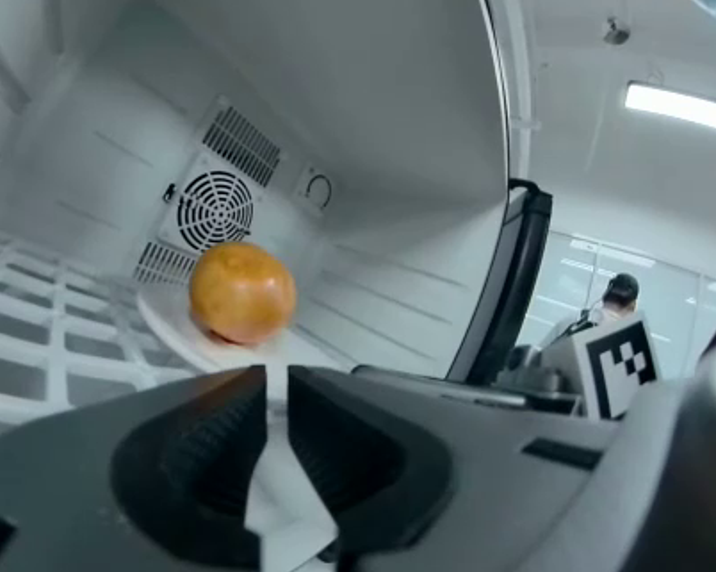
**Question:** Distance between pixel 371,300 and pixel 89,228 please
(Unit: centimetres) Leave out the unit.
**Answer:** 29.3

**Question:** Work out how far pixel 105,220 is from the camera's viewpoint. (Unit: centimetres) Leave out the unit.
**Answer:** 14.4

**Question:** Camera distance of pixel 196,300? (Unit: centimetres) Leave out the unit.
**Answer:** 13.6

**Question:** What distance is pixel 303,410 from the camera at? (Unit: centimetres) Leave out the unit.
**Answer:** 10.3

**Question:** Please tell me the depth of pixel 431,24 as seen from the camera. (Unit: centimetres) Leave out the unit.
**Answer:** 11.7

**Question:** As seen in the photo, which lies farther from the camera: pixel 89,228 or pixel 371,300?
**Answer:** pixel 371,300

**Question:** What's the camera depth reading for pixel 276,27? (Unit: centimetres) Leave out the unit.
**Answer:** 13.3

